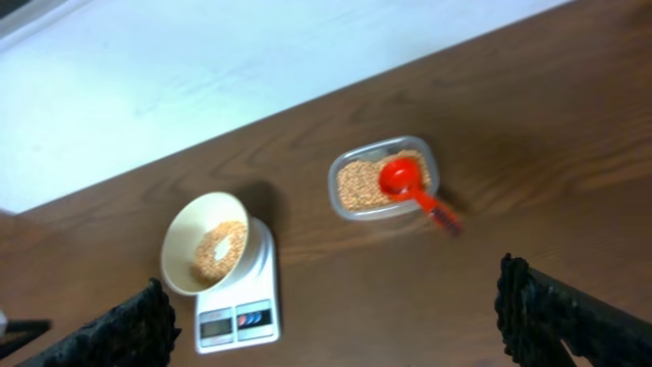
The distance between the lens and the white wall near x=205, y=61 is 24 inches.
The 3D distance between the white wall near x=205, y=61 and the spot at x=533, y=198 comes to 23 inches.
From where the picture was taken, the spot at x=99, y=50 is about 22 inches away.
